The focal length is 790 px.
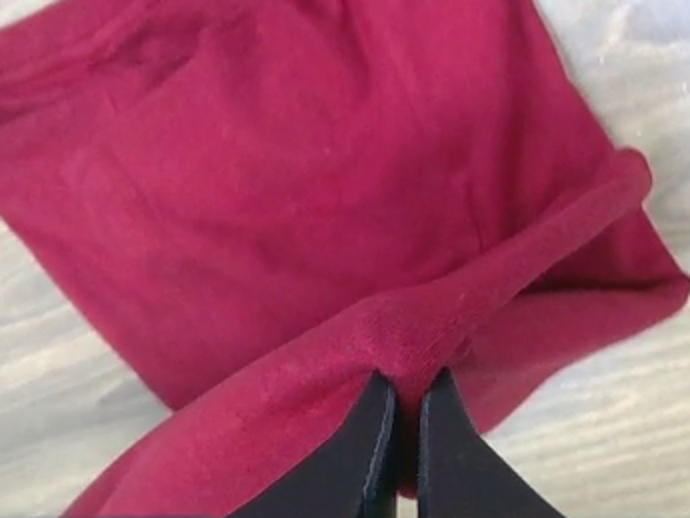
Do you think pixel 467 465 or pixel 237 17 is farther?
pixel 237 17

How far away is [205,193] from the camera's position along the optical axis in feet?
1.171

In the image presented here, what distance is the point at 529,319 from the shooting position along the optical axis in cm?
25.9

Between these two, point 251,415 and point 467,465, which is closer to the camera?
point 467,465

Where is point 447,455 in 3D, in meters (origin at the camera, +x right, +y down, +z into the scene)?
(0.013, 0.025, 0.099)

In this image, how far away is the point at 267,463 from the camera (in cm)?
16.2

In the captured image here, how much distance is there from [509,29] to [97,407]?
28.9 centimetres

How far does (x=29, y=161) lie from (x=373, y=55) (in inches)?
7.04

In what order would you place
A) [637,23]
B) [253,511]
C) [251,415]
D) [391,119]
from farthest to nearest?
[391,119] → [637,23] → [251,415] → [253,511]

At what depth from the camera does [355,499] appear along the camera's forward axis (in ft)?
0.284

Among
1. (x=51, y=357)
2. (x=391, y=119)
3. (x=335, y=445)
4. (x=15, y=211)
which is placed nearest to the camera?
(x=335, y=445)

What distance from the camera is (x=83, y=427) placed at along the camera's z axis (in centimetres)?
43.9

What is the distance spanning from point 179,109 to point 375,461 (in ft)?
0.913

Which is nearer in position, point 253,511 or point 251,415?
point 253,511

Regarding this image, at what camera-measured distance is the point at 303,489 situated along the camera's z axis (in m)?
0.091

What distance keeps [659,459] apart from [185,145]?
25.0 centimetres

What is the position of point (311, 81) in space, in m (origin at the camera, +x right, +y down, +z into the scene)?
(-0.013, -0.072, 0.327)

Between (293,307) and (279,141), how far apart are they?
0.242ft

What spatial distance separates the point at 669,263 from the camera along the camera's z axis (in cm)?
29.3

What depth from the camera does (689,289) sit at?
29.3cm

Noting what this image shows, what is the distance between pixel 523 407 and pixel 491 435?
0.071 feet

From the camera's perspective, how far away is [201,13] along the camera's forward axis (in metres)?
0.340

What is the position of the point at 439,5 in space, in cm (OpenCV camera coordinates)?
(3.6, -9.6, 29.7)
